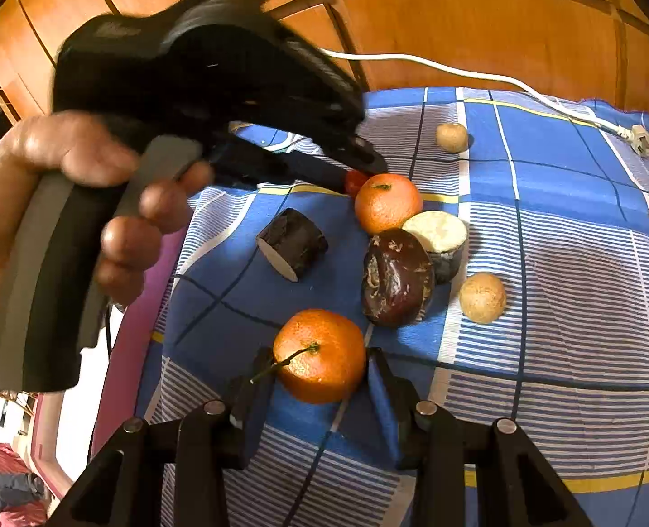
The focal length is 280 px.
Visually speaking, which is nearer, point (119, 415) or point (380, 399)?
point (380, 399)

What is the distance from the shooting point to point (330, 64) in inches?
3.17

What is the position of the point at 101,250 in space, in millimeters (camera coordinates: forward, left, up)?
(67, 71, 6)

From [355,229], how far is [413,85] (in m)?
0.266

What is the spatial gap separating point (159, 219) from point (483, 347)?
139 millimetres

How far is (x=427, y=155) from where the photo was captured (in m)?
0.197

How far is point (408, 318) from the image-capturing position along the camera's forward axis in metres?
0.110

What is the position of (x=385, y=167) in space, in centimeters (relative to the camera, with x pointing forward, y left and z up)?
(16.7, -3.8, 6.1)

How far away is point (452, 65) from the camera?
255mm

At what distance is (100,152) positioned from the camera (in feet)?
0.207

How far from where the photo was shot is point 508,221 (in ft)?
0.452

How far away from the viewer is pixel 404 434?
66 mm

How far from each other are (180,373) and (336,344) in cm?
8.1

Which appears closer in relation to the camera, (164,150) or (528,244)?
(164,150)

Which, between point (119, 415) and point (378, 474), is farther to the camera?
point (119, 415)

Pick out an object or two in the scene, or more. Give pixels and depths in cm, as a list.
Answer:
- orange [320, 355]: 9.9 cm

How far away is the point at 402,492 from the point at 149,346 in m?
0.186

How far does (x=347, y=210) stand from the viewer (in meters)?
0.186
